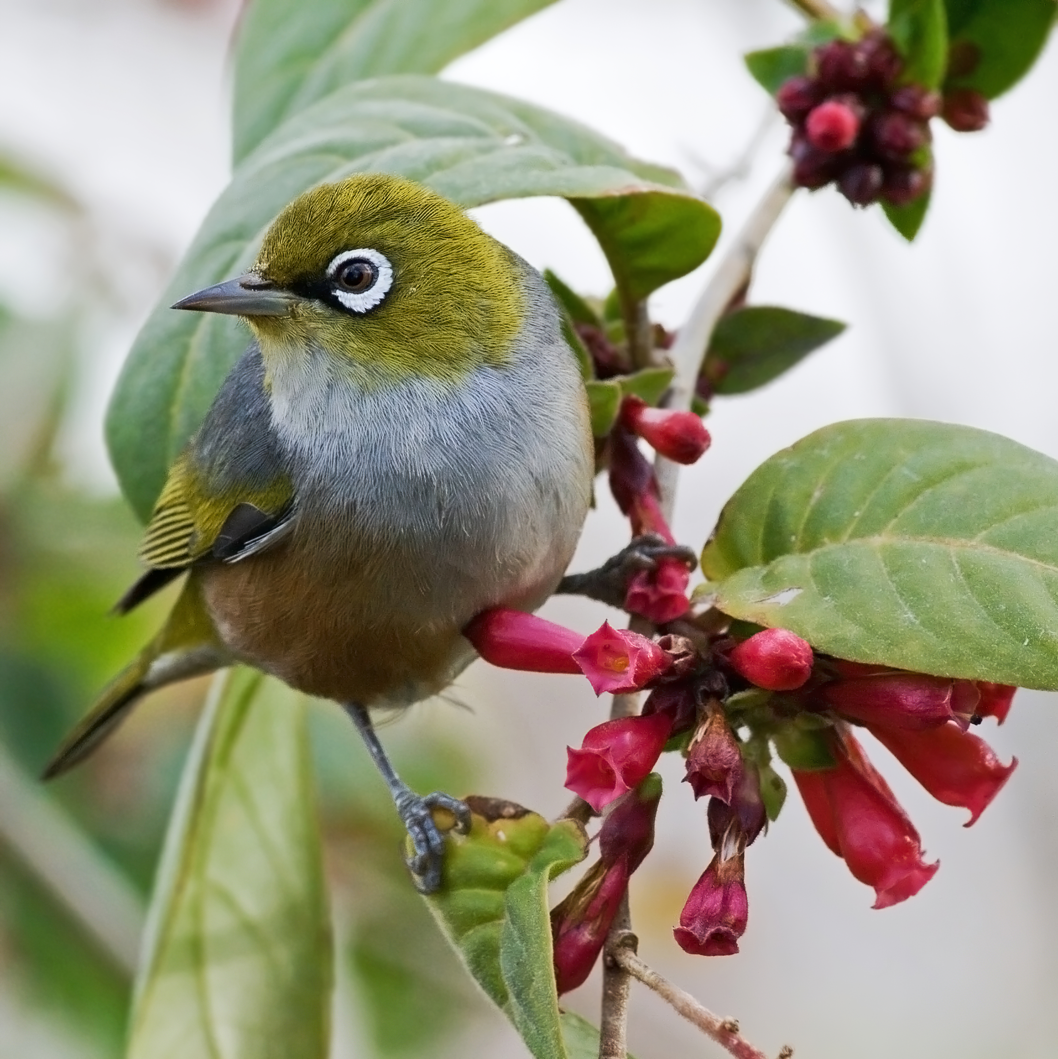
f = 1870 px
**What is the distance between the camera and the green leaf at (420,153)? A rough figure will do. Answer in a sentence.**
The distance from the camera to the green leaf at (420,153) is 0.18 m.

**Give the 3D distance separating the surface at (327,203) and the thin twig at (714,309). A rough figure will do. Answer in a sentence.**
Measured point to point, the surface at (327,203) and the thin twig at (714,309) are 0.04 m apart.

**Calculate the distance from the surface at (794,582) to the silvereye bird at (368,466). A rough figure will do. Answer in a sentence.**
The distance separating the surface at (794,582) and the silvereye bird at (368,466) is roughly 0.05 m.

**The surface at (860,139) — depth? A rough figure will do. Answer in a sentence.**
The estimated depth of the surface at (860,139) from the camera is 0.20 m.

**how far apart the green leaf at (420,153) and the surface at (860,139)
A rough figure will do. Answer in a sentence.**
From the green leaf at (420,153) to the surface at (860,139) it is 0.05 m.

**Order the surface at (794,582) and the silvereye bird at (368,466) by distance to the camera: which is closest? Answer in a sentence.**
Of the surface at (794,582) and the silvereye bird at (368,466), the lower depth value goes to the surface at (794,582).

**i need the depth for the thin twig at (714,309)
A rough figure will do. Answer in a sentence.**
The camera is separated from the thin twig at (714,309) by 0.19 m.

